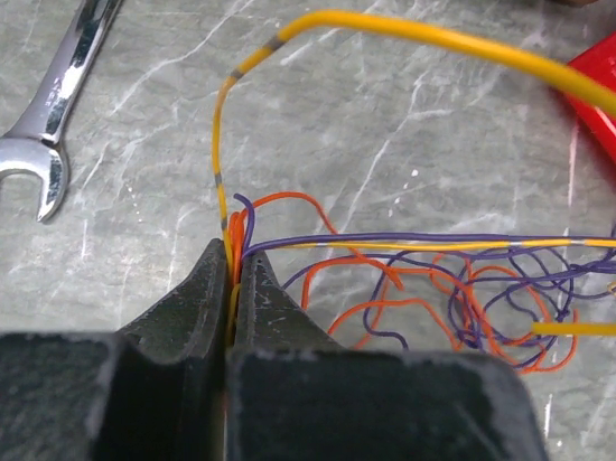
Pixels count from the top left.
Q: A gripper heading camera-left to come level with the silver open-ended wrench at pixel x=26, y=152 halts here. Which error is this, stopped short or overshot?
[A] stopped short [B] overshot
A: A
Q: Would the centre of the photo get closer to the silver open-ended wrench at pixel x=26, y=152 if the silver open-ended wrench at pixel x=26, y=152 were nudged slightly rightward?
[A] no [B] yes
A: B
